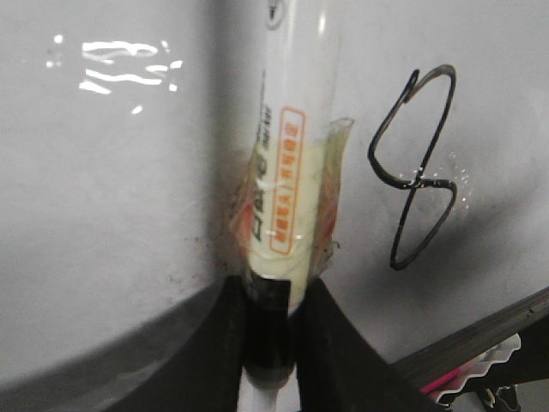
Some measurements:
Q1. Verify: the spot at pixel (387, 244) has smaller depth from the camera than the spot at pixel (440, 260).
A1. Yes.

Q2. Which is the more faraway one, the spot at pixel (28, 330) or the spot at pixel (406, 122)?
A2. The spot at pixel (406, 122).

Q3. is the spot at pixel (460, 117) more distant from the lens than the spot at pixel (429, 36)
A3. Yes.

Q4. depth of the spot at pixel (227, 80)
A4. 104 millimeters.

